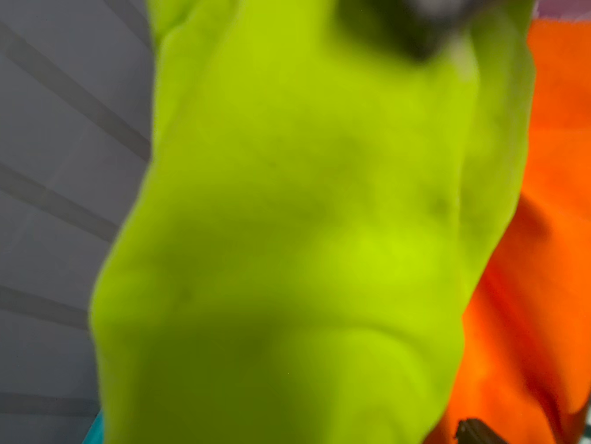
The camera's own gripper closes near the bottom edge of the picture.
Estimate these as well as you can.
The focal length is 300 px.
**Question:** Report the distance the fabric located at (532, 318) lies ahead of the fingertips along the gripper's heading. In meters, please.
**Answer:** 0.012 m

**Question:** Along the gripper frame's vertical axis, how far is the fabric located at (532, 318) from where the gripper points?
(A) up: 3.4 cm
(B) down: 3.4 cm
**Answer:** (A)

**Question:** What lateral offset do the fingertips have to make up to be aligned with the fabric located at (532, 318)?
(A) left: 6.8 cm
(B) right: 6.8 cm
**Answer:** (B)

